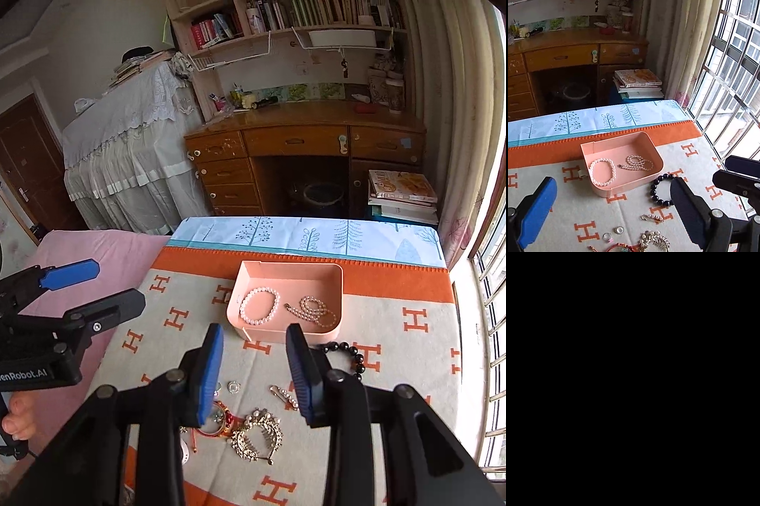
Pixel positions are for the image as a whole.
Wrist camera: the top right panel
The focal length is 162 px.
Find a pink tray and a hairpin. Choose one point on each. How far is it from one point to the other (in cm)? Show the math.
Pink tray: pixel (653, 153), depth ≈ 40.6 cm
Hairpin: pixel (652, 218), depth ≈ 32.5 cm
Gap in the image plane ≈ 14.0 cm
Depth gap = 40.6 - 32.5 = 8.1 cm
Distance = sqrt(gap in the image plane^2 + depth gap^2) = sqrt(14.0^2 + 8.1^2) = 16.2 cm
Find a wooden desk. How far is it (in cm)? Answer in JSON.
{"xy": [565, 57], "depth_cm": 93.2}
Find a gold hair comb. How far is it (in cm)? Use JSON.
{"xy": [653, 247], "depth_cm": 28.0}
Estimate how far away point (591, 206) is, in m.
0.340
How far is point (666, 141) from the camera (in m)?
0.472
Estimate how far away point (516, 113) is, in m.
1.154
